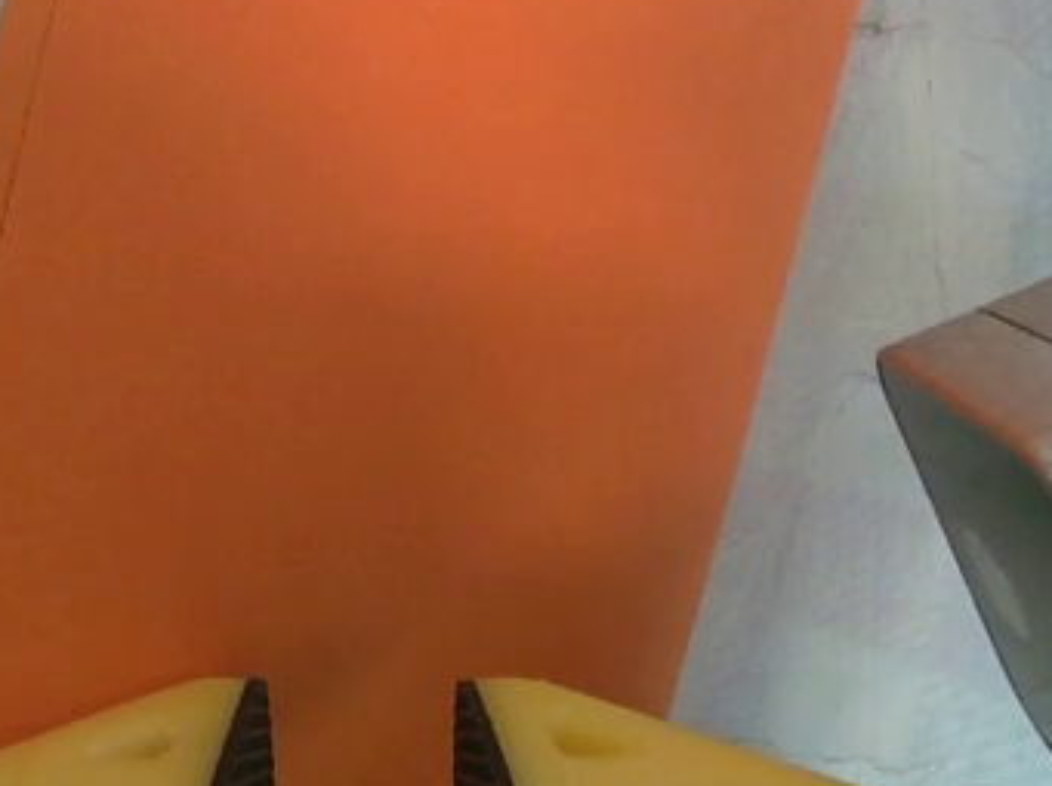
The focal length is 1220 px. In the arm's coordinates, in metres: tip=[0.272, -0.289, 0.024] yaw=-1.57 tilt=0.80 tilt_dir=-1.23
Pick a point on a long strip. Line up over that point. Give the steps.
Long strip: pixel (399, 155)
Where the gripper would land: (302, 706)
Offset right in the picture ≈ 0.010 m
Offset up in the picture ≈ 0.043 m
Picture right, in the arm's axes = (cos(yaw), sin(yaw)) = (cos(-1.57), sin(-1.57)) = (0.001, -1.000)
Picture up, in the arm's axes = (-sin(yaw), cos(yaw)) = (1.000, 0.001)
Move = offset right × picture right + offset up × picture up = 0.010 × (0.001, -1.000) + 0.043 × (1.000, 0.001) = (0.043, -0.010) m
Goal = tip + move = (0.272, -0.289) + (0.043, -0.010) = (0.315, -0.299) m
Length of the move = √(0.043² + (-0.010)²) = 0.044 m
Lined up to begin with (within 0.02 m)? 0.044 ≥ 0.02, so no
